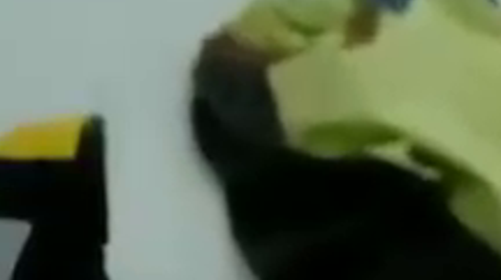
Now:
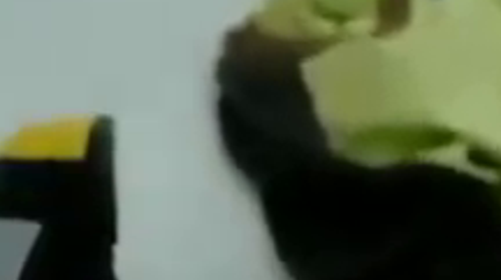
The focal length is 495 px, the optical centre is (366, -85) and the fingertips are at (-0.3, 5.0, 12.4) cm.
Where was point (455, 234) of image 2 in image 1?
[410, 239]
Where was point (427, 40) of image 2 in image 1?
[391, 54]
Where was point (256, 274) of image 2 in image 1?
[227, 271]
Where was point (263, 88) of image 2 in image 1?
[233, 92]
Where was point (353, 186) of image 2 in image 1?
[313, 186]
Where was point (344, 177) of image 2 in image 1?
[304, 176]
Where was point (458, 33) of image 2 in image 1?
[420, 48]
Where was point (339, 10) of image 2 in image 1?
[309, 24]
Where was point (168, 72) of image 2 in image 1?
[146, 76]
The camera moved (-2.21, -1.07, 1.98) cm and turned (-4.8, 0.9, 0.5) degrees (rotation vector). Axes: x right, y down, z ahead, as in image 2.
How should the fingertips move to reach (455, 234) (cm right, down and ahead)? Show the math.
In image 1: (410, 239)
Lens distortion: too large to triangulate
Estimated depth ~ 17.0 cm
Right of the camera ~ 3.7 cm
Down from the camera ~ 13.2 cm
Offset = (right, down, depth) - fingertips = (3.7, 13.2, 17.0) - (-0.3, 5.0, 12.4) = (4.0, 8.2, 4.6) cm
Between the fingers? no
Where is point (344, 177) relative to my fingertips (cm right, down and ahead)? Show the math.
In image 1: (304, 176)
Lens distortion: large, but it mostly cancels out here
Without the rotation = (304, 176) rotated by (4.8, -0.9, -0.5) degrees = (301, 126)
Parallax in y = 126 - 177 = -51 px
Pixels from centre = 126 - (-85) = 211 px
Depth = (focal length * move down - pixels from centre * move ahead) / parallax = (495 * (-1.07) - 211 * 1.98) / (-51) = (-529.65 - 417.78) / (-51) = -947.43 / (-51) = 18.6 cm
Right of the camera ~ -0.9 cm
Down from the camera ~ 11.0 cm
Offset = (right, down, depth) - fingertips = (-0.9, 11.0, 18.6) - (-0.3, 5.0, 12.4) = (-0.6, 6.0, 6.2) cm
Between the fingers? no
